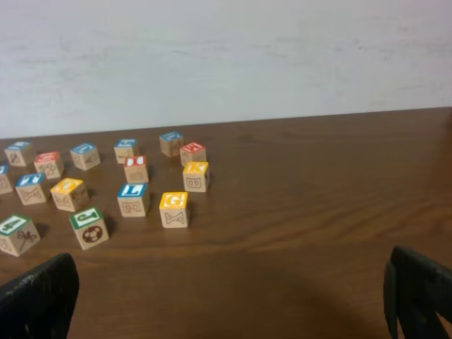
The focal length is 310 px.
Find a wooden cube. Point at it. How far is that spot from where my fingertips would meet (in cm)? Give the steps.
Where the fingertips would meet: at (226, 280), depth ≈ 9.5 cm
Wooden cube: at (15, 234), depth ≈ 32.0 cm
Forward = object depth - fingertip depth = 32.0 - 9.5 = 22.5 cm
Right of the fingertips ≈ -22.3 cm
Down from the fingertips ≈ 3.6 cm
Distance = √(forward² + right² + down²) = √(22.5² + (-22.3)² + 3.6²) = 31.9 cm
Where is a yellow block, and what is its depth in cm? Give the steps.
Position in the image: (174, 201)
Opposite edges: (161, 200), (187, 200)
Apparent size = 187 - 161 = 26 px
Real size ≈ 3.1 cm
Depth = focal length · real size / apparent size = 310 · 3.1 / 26 = 37.0 cm
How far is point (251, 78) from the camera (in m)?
0.584
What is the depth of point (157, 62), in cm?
55.3
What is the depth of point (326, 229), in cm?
34.4
